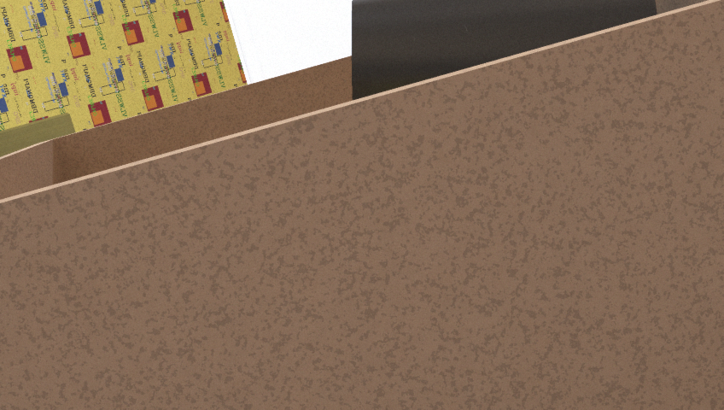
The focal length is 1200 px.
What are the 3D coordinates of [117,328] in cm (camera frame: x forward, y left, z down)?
(16.4, 3.3, 1.7)

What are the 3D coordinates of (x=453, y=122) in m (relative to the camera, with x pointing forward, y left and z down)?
(0.164, -0.013, -0.011)

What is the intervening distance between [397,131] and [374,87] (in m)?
0.23

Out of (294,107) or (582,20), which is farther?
(294,107)

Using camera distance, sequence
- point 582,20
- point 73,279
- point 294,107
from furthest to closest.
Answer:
point 294,107 → point 582,20 → point 73,279

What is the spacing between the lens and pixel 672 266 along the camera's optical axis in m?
0.17

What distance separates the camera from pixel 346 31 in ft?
7.41

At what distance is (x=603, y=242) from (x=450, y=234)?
0.02m

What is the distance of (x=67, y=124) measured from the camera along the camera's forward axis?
2.20 meters

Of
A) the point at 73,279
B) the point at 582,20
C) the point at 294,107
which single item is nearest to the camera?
the point at 73,279

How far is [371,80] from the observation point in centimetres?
39.6

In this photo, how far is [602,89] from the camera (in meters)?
0.17

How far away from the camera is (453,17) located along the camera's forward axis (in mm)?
396

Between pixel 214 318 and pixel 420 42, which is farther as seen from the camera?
pixel 420 42

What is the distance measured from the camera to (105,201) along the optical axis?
0.16 metres

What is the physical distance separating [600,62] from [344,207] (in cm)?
4.0

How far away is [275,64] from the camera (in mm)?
2256

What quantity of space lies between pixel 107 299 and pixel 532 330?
59 millimetres

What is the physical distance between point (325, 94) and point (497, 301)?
0.37 meters

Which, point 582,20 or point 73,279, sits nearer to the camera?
point 73,279

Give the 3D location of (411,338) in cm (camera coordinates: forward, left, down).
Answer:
(16.7, -0.7, 1.9)

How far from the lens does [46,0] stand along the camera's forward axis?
4011 mm
